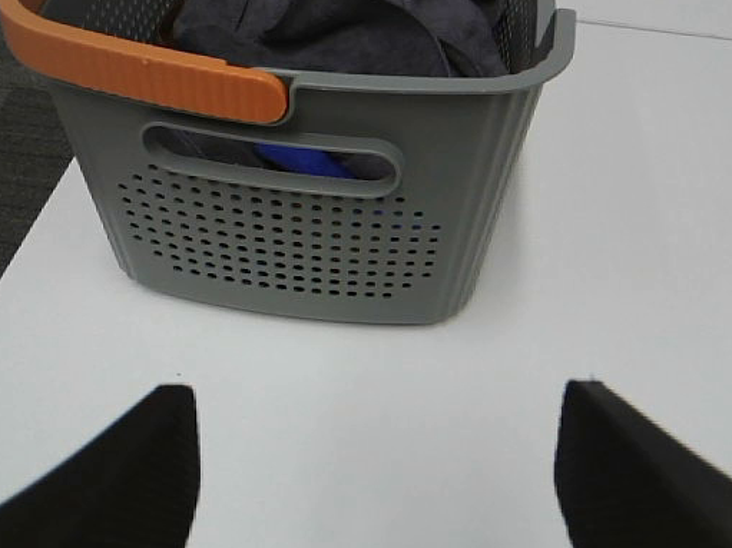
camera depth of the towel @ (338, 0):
47 centimeters
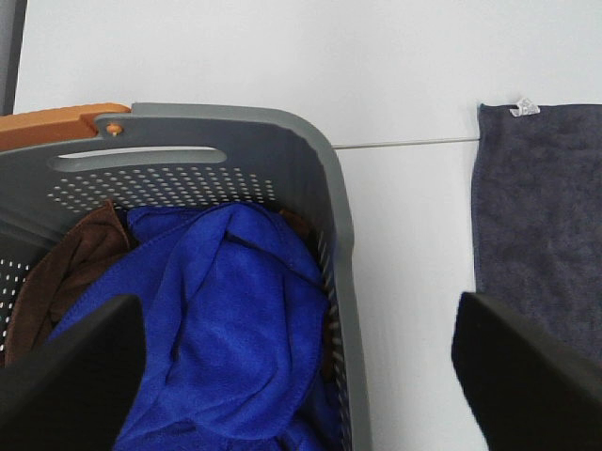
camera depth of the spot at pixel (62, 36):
51 centimeters
